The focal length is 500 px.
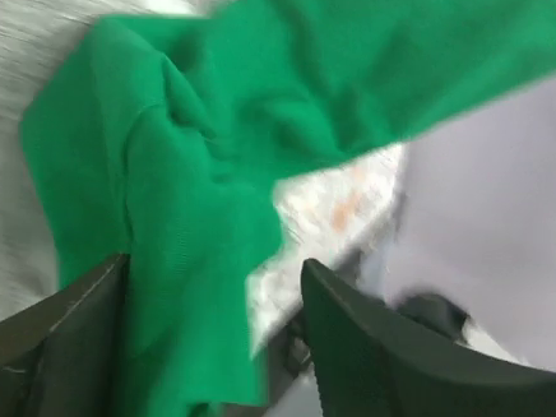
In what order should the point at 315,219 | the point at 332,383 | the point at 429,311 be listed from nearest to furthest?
the point at 332,383
the point at 315,219
the point at 429,311

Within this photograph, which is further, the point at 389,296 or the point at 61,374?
the point at 389,296

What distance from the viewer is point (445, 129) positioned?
29.98 inches

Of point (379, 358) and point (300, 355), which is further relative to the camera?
point (300, 355)

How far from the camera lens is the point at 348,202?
535 mm

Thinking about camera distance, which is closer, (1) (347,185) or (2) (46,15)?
(2) (46,15)

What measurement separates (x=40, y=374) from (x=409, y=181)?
0.78m

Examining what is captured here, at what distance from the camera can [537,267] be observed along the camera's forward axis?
77.4 cm

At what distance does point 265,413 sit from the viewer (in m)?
0.52

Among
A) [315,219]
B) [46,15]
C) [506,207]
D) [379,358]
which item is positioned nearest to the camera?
[379,358]

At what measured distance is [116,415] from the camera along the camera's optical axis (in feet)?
0.40

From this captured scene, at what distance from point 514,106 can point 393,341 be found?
70.9 centimetres

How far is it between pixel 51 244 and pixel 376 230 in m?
0.52

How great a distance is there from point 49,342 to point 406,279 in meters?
0.85

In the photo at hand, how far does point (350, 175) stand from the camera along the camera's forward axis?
51.3 cm

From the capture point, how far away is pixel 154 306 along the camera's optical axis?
130 millimetres

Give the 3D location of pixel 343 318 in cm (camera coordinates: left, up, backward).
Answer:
(-1.3, -2.2, -10.1)

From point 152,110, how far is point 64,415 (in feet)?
0.29

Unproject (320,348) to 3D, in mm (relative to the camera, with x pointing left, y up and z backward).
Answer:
(-10, -34, -122)

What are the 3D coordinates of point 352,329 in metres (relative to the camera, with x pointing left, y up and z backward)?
(-0.014, -0.022, -0.094)

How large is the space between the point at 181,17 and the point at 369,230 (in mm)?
466

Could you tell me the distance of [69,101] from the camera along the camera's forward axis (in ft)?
0.52

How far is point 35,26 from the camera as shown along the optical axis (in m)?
0.16
